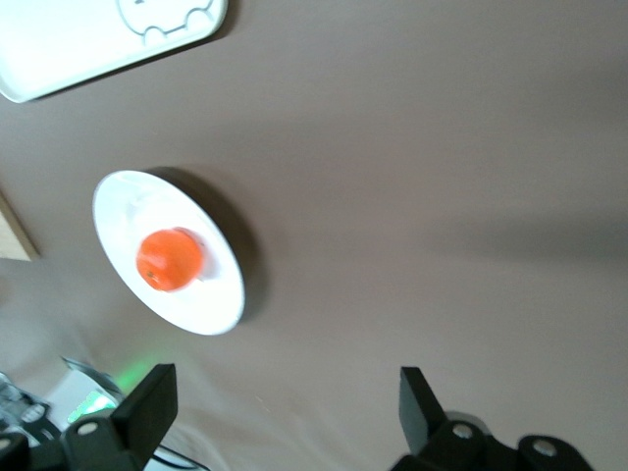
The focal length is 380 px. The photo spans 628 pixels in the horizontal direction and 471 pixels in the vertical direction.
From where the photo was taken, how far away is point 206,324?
0.466 meters

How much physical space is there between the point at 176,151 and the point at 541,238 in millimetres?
340

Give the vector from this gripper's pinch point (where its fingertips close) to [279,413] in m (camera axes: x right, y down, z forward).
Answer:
(-0.044, 0.198, 0.387)

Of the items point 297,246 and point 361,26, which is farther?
point 297,246

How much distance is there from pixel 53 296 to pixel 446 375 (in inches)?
28.82

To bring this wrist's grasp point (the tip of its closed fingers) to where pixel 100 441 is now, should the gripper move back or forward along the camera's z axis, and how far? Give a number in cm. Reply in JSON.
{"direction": "back", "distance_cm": 6.3}

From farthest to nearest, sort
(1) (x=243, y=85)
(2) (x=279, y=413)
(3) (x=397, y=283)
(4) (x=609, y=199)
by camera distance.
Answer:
1. (2) (x=279, y=413)
2. (3) (x=397, y=283)
3. (1) (x=243, y=85)
4. (4) (x=609, y=199)

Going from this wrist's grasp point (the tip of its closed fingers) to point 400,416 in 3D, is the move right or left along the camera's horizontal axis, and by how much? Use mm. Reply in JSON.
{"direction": "right", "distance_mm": 43}

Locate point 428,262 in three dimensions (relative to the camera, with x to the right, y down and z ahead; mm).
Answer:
(94, 21, 319)

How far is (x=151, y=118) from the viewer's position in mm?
384

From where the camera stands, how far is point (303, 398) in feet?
1.654

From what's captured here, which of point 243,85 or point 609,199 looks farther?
point 243,85

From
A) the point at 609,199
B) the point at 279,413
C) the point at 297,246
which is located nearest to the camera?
the point at 609,199

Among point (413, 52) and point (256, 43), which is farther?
point (256, 43)

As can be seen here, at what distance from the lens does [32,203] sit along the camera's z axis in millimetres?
586

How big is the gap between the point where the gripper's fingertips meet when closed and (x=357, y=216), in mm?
188

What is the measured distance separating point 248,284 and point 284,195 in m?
0.136

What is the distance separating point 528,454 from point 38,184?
0.660 m

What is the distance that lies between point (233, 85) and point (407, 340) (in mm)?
284

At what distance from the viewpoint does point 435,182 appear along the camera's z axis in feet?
0.931

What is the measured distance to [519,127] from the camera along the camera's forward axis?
0.793 feet

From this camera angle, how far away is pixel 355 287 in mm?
368

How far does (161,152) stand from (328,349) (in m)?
0.283

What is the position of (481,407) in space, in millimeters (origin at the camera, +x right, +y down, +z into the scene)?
(163, 168, 372)

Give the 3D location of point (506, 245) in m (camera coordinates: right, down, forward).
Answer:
(0.142, 0.007, 0.282)

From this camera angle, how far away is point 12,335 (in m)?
0.971

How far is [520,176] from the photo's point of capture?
0.255 metres
